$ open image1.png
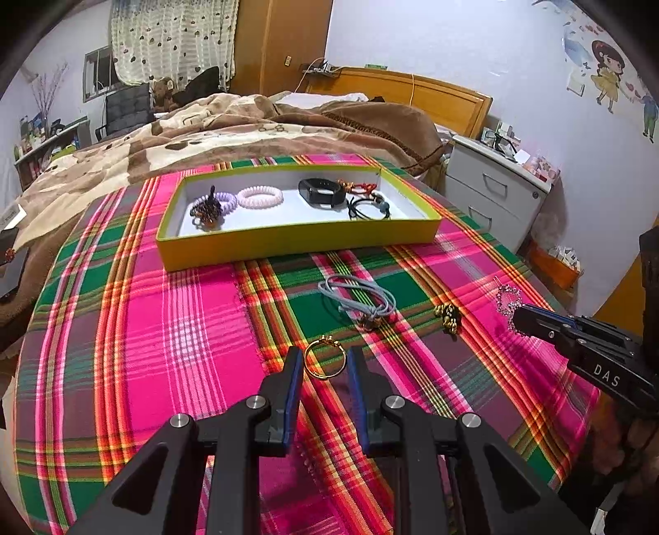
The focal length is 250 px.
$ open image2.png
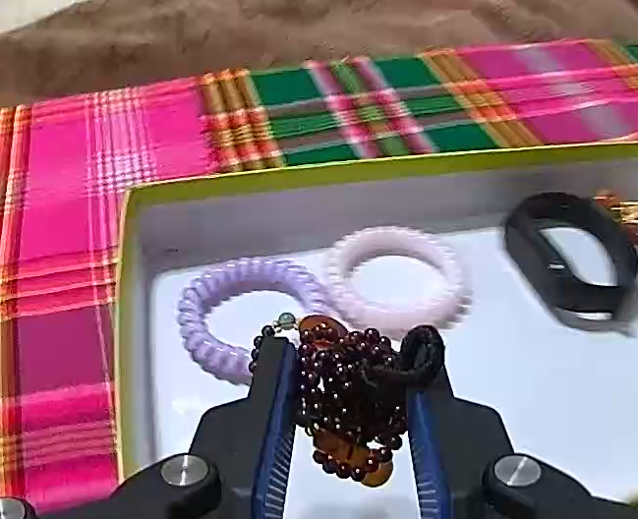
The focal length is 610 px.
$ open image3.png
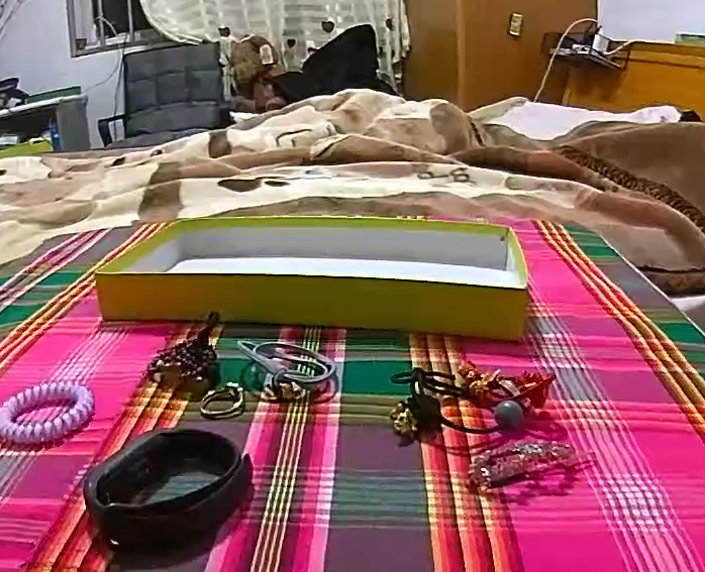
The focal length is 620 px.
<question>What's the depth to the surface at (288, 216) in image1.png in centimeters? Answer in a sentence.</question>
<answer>From the lens, the surface at (288, 216) in image1.png is about 27 cm away.</answer>
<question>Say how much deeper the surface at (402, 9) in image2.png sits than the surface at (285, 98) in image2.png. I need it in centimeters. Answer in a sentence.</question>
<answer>The depth of the surface at (402, 9) in image2.png minus the depth of the surface at (285, 98) in image2.png comes out to 24 cm.</answer>
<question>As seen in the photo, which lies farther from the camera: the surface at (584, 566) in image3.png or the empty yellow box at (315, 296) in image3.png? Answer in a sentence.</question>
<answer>Out of the surface at (584, 566) in image3.png and the empty yellow box at (315, 296) in image3.png, the one further from the camera is the empty yellow box at (315, 296) in image3.png.</answer>
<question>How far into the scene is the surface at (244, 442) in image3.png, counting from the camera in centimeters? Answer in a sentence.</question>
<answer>Seen from the camera, the surface at (244, 442) in image3.png lies at a depth of 26 cm.</answer>
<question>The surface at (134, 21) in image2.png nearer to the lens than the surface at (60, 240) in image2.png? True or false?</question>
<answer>False.</answer>
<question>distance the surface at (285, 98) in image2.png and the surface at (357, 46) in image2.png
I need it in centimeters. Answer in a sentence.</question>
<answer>Going straight from the surface at (285, 98) in image2.png to the surface at (357, 46) in image2.png covers 21 cm.</answer>
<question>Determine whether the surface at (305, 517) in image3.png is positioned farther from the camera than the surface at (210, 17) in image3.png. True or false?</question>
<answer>False.</answer>
